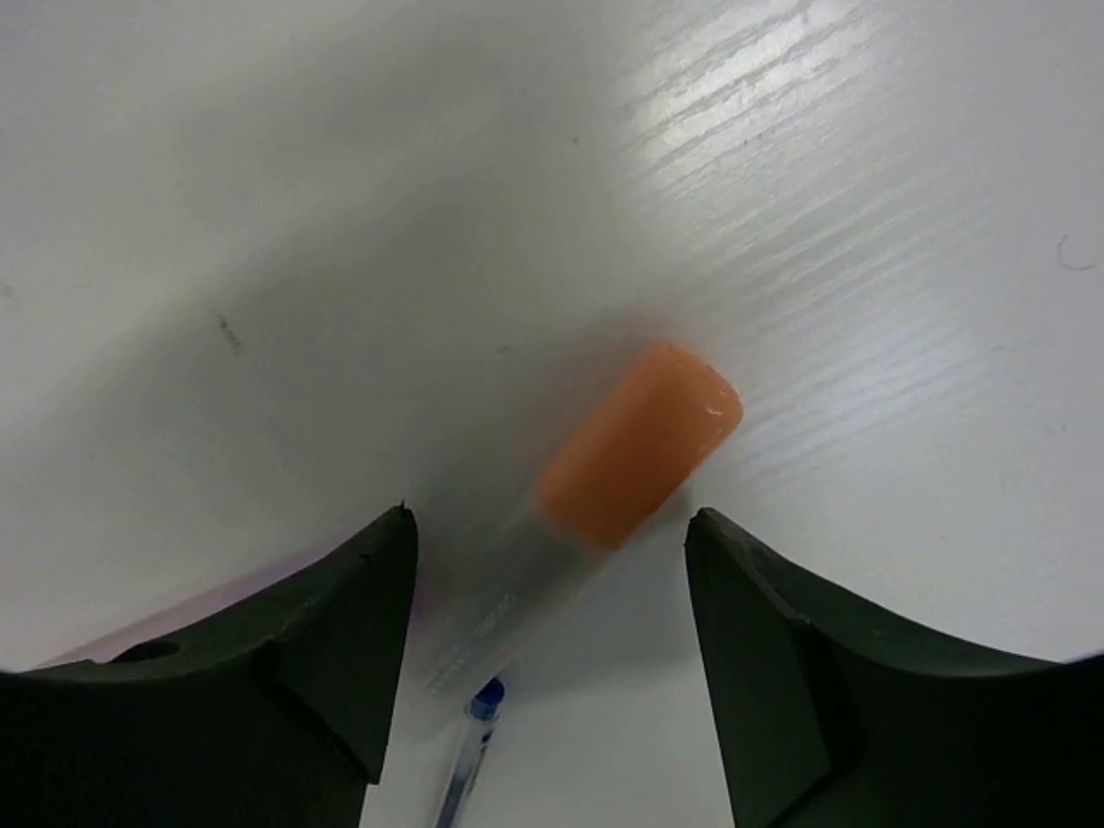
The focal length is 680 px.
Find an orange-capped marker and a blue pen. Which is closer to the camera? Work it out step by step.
Orange-capped marker: at (635, 445), depth ≈ 13.3 cm
Blue pen: at (466, 759), depth ≈ 18.6 cm
Compare the depths: 13.3 < 18.6
Closer: orange-capped marker
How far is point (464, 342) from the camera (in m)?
0.14
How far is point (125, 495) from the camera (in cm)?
15.4
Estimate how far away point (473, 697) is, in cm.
17.6
